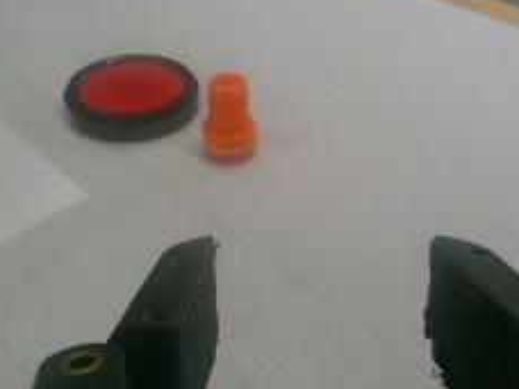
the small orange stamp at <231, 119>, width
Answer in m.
It's about 0.02 m across.
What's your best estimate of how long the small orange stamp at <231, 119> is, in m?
Looks like 0.04 m.
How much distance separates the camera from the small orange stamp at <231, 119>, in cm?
Estimated at 23 cm.
